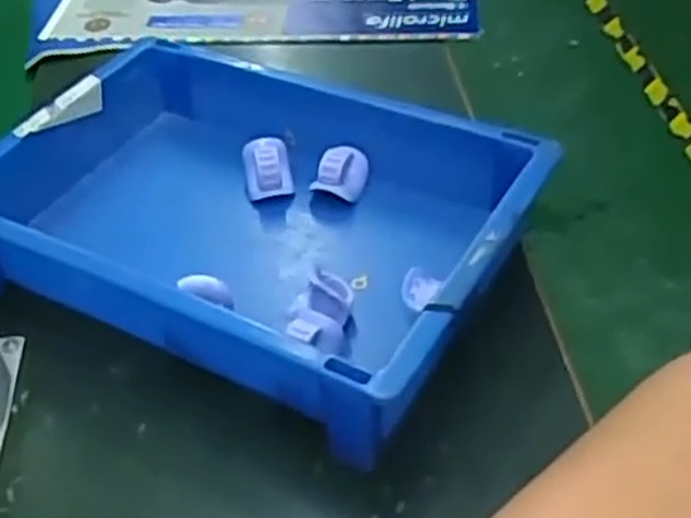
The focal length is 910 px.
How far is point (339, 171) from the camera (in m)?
0.55
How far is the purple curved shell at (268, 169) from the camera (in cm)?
57.1
